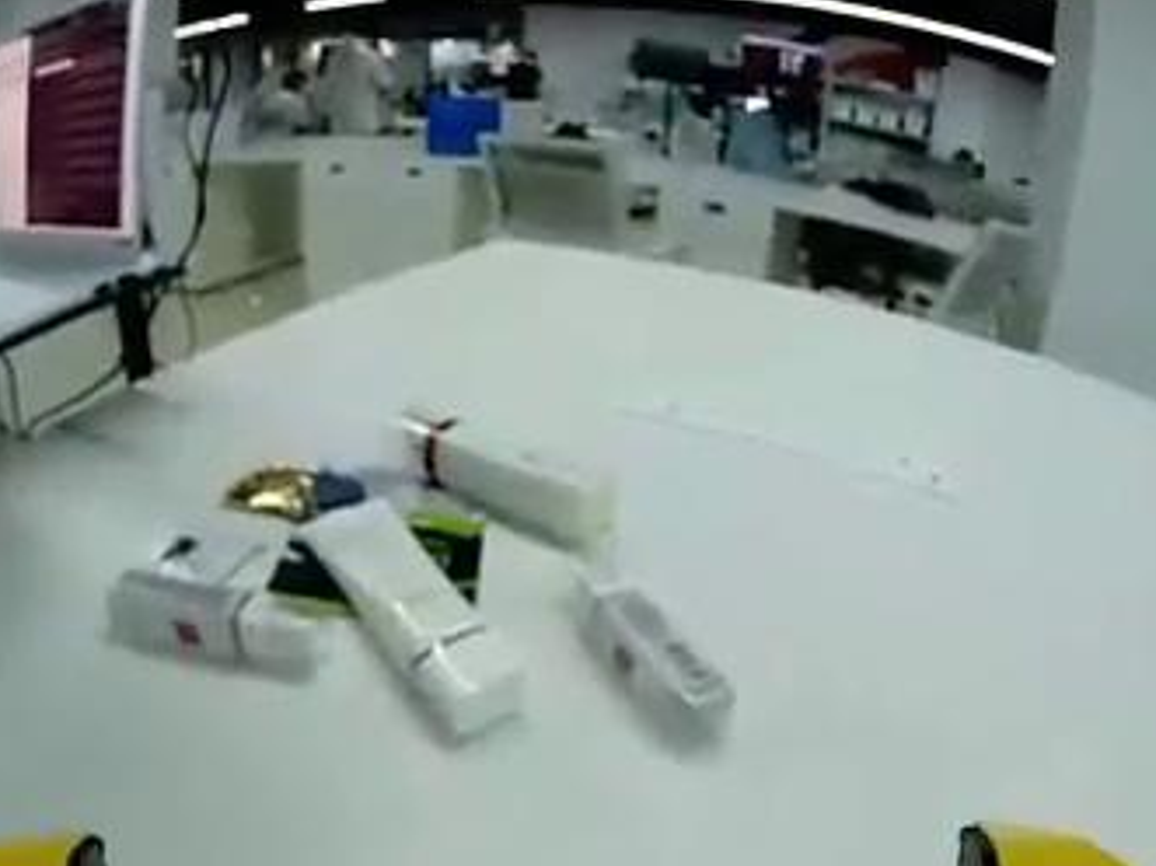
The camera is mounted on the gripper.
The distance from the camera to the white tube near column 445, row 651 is 0.322m.
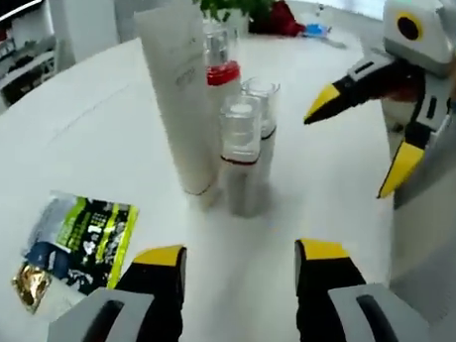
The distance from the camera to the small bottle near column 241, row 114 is 0.140m.
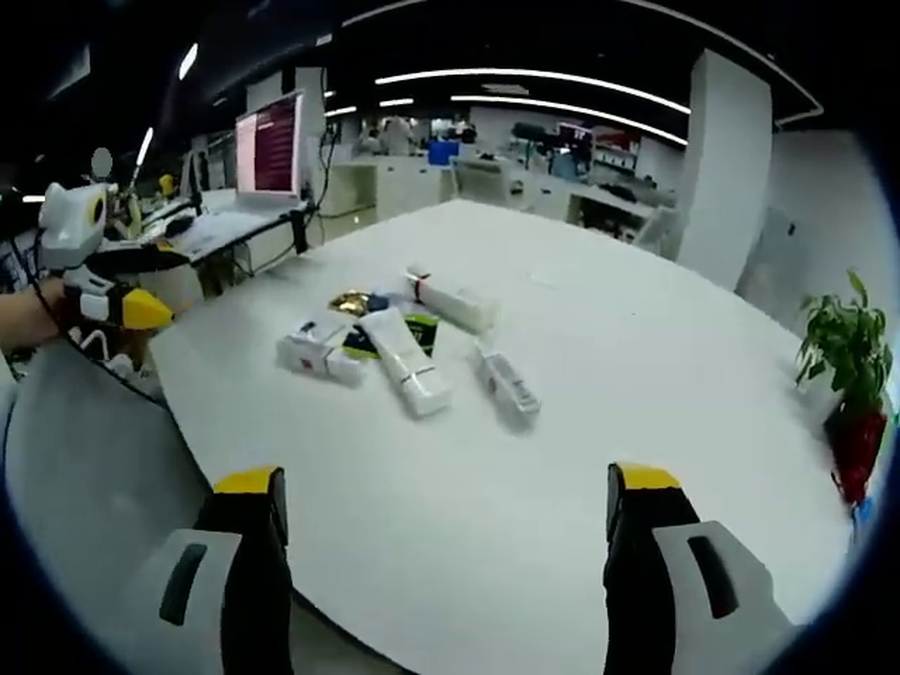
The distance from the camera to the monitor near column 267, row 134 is 0.450m.
